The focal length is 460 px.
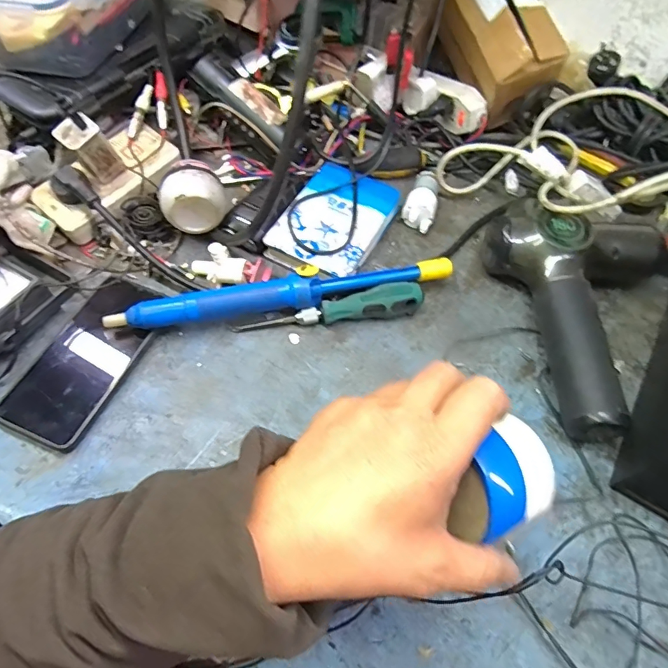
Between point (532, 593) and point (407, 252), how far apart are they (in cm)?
33.8

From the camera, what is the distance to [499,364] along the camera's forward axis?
0.443 metres

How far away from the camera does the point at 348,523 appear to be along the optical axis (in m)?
0.209

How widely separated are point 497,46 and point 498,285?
257mm

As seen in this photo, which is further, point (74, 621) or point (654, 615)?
point (654, 615)

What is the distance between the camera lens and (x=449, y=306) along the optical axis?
0.476 m

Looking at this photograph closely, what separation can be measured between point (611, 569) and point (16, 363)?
51.9 centimetres

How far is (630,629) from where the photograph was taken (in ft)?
1.058

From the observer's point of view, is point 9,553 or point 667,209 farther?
point 667,209

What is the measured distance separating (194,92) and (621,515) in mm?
632

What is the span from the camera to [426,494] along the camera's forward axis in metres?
0.213

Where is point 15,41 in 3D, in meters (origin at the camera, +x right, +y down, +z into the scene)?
(-0.328, -0.302, 0.475)

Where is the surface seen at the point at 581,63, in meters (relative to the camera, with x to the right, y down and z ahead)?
(0.322, -0.351, 0.599)

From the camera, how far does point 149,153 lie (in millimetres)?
508

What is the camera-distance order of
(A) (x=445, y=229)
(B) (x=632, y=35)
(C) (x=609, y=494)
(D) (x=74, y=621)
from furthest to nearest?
(B) (x=632, y=35), (A) (x=445, y=229), (C) (x=609, y=494), (D) (x=74, y=621)

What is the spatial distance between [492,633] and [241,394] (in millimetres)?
262

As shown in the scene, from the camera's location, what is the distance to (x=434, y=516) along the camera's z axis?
219 mm

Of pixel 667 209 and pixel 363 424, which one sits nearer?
pixel 363 424

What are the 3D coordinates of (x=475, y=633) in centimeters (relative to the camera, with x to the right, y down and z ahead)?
(9.9, 20.9, 32.3)

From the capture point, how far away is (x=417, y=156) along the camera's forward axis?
0.559 m

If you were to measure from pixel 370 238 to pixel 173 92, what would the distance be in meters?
0.284

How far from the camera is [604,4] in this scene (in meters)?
0.583

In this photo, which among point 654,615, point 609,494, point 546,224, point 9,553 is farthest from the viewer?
point 546,224
